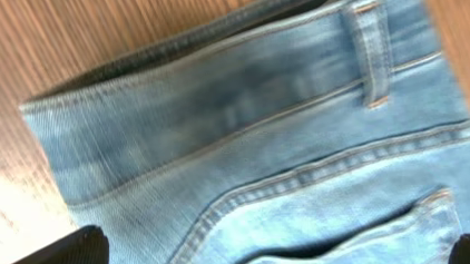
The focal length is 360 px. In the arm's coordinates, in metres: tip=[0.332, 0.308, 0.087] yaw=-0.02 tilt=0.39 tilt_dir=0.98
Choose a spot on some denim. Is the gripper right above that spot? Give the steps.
Denim: at (266, 153)
Spot straight below the gripper: (238, 158)
Offset right in the image ~ 0.015 m
Offset up in the image ~ 0.002 m
Image right, in the arm's axes = (cos(yaw), sin(yaw)) = (cos(-0.02), sin(-0.02)) = (1.000, -0.020)
Image up, in the arm's axes = (-sin(yaw), cos(yaw)) = (0.020, 1.000)
Move = offset right * image right + offset up * image up = 0.015 * (1.000, -0.020) + 0.002 * (0.020, 1.000) = (0.015, 0.002) m
Target = tip + move = (0.332, 0.308) + (0.015, 0.002) = (0.347, 0.310) m
Length of the move = sqrt(0.015**2 + 0.002**2) = 0.015 m
Lined up (within 0.02 m)? 0.015 < 0.02, so yes
